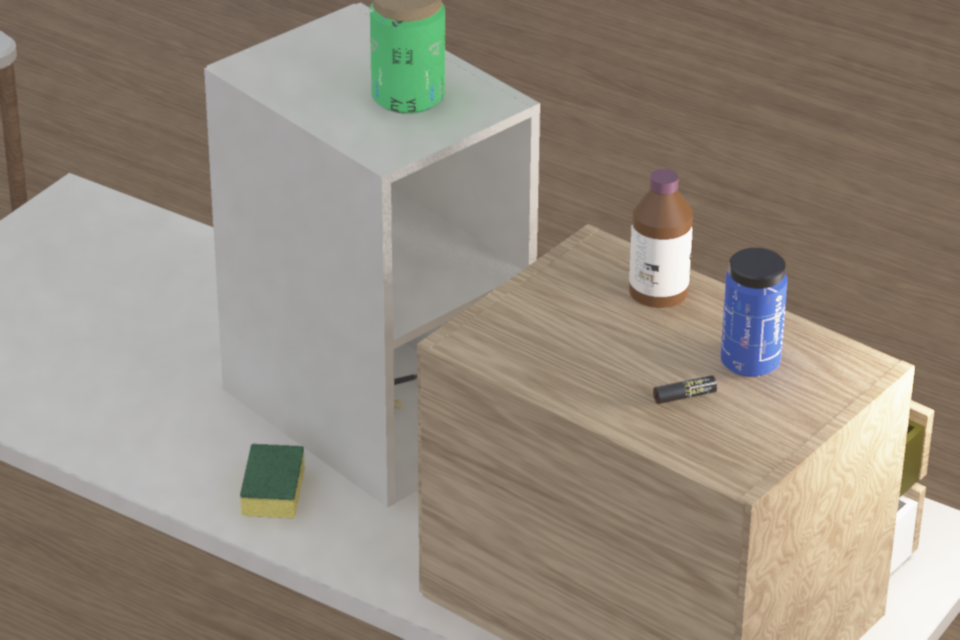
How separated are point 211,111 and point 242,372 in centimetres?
35.8

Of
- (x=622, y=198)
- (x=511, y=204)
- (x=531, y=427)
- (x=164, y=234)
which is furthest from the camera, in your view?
(x=622, y=198)

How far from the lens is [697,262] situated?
15.974 ft

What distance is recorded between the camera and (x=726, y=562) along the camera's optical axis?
2.861 metres

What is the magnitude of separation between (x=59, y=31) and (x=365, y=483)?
2376 millimetres

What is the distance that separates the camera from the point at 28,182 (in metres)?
5.065

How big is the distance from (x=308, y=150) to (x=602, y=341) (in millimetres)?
411

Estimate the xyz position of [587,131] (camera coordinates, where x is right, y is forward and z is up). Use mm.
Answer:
(197, 5219, 346)

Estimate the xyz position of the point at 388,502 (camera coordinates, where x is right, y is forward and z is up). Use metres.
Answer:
(-0.108, 3.343, -0.215)

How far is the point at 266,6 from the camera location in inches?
220.37

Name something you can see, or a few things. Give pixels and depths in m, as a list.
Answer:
- jar [753, 312]: 2.925 m
- bottle [660, 243]: 3.033 m

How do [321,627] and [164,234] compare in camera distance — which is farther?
[321,627]

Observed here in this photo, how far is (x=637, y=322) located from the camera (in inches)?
120.44

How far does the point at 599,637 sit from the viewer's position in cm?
304.6

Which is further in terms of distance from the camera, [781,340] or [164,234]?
[164,234]

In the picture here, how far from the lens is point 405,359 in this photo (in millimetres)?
3568

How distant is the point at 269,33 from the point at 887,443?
2719mm

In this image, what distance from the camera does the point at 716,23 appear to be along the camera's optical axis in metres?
5.552
